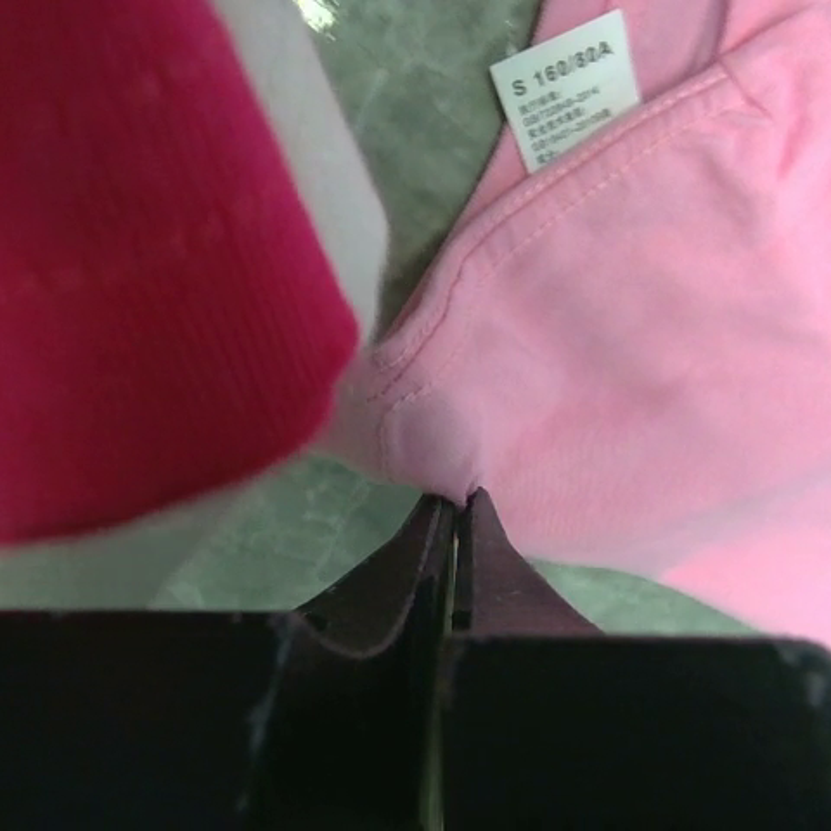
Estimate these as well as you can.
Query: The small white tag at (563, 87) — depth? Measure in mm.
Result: 145 millimeters
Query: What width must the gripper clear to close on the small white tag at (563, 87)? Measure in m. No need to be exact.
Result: 0.02 meters
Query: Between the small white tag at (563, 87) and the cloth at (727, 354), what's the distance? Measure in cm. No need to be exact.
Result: 8 centimeters
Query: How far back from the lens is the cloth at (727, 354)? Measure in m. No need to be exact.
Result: 0.18 meters
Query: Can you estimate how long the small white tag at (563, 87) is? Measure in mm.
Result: 30 millimeters
